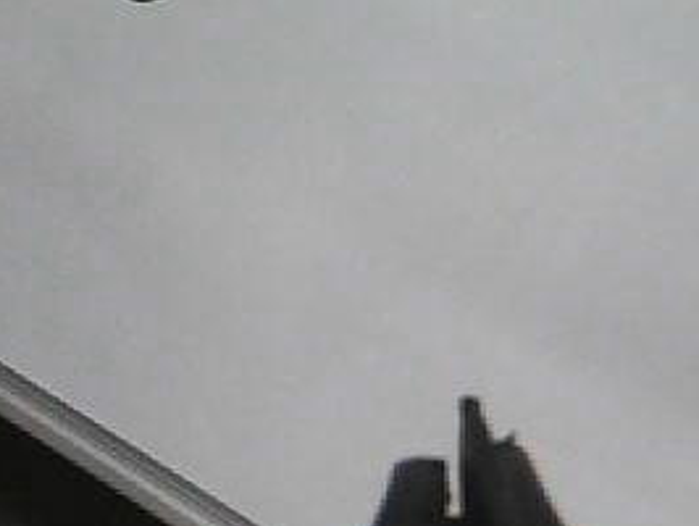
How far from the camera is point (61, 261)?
0.48m

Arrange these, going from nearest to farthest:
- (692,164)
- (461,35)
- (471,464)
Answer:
(471,464), (692,164), (461,35)

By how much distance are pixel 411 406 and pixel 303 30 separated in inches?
4.95

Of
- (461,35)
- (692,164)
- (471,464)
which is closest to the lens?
(471,464)

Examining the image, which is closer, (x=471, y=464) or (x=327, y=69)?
(x=471, y=464)

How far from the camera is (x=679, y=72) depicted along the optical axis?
0.35 metres

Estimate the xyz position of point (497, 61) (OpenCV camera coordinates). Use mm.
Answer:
(44, -60, 379)

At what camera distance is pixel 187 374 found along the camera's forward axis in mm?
464

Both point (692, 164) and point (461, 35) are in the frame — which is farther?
point (461, 35)

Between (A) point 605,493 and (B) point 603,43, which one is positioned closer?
(B) point 603,43

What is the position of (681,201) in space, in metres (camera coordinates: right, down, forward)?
(0.093, -0.017, 0.357)

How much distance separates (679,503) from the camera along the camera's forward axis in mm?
377

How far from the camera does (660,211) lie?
361 millimetres

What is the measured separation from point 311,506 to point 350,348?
0.06 metres

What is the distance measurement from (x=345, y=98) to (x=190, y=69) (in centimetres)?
6.1

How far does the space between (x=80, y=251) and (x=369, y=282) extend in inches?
4.73

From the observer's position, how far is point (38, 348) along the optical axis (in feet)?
1.63

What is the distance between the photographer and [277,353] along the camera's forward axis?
0.44 metres

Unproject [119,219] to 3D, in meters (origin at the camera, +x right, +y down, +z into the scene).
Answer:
(-0.081, -0.016, 0.466)

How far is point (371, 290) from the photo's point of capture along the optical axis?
417 mm

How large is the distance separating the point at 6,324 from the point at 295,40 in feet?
0.56

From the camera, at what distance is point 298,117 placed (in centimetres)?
42.1

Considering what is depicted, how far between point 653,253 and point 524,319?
0.05 meters
